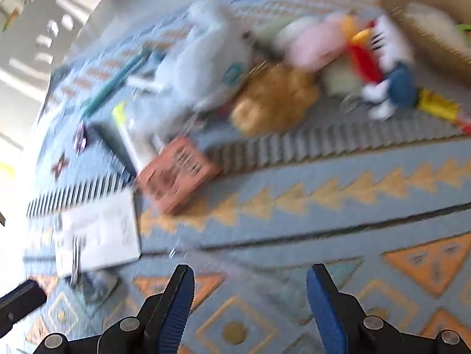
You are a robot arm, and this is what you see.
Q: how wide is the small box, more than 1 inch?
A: Yes.
